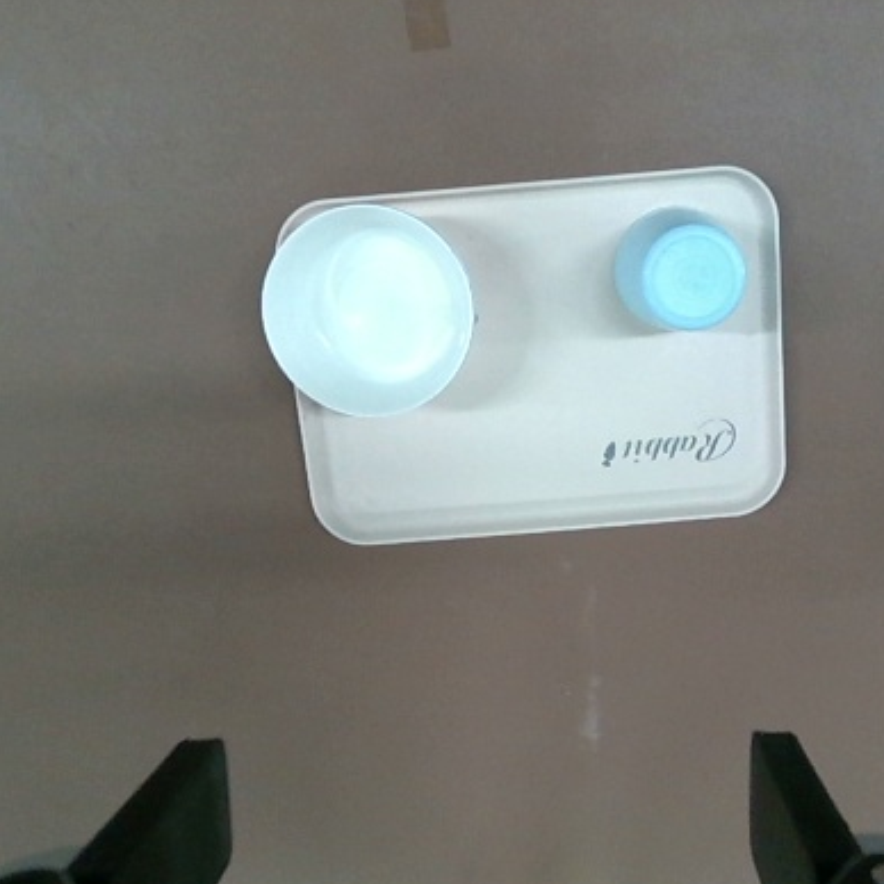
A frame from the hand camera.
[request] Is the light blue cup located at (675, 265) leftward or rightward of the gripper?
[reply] Right
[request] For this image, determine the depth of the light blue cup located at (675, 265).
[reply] Approx. 45.1 centimetres
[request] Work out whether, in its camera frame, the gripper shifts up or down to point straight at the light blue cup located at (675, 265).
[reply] Up
